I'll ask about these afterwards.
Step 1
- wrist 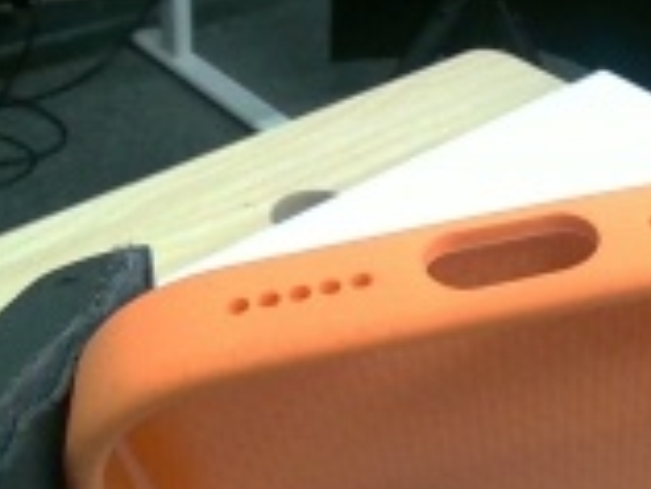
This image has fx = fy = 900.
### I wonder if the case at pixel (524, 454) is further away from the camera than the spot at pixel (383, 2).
No.

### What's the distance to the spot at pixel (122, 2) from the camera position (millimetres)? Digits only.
2150

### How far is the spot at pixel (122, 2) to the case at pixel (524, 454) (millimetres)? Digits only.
2202

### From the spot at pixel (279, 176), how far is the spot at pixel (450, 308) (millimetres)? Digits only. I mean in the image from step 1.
456

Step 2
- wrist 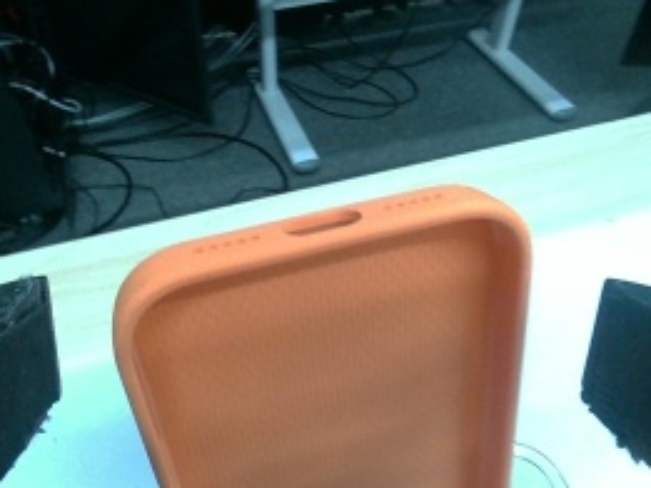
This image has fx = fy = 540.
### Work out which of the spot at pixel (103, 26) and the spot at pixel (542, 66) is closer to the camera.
spot at pixel (103, 26)

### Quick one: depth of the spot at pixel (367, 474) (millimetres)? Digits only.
117

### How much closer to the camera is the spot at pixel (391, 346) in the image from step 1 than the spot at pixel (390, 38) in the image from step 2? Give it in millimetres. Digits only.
1773

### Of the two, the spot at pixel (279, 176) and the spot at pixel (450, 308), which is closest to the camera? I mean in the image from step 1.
spot at pixel (450, 308)

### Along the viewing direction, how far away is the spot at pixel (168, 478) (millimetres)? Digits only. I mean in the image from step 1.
81

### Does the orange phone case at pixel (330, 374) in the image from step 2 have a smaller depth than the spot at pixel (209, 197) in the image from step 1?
Yes.

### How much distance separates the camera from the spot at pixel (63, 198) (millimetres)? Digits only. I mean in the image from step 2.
1188

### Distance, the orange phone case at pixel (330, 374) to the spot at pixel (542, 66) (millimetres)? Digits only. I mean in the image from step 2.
1861

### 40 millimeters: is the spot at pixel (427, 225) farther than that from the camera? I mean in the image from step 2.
Yes.

